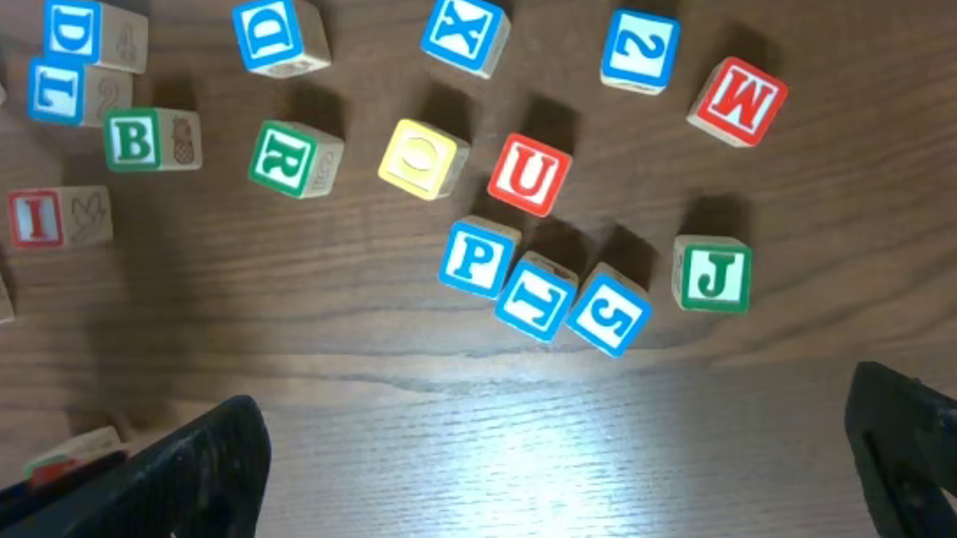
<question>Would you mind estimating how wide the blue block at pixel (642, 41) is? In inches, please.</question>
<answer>Around 1.2 inches across.</answer>
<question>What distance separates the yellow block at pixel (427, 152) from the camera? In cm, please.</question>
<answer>Depth: 26.4 centimeters.</answer>
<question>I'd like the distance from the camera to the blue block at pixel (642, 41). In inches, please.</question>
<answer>Estimated at 9.8 inches.</answer>
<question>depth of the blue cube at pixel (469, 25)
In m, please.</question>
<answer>The camera is 0.256 meters from the blue cube at pixel (469, 25).</answer>
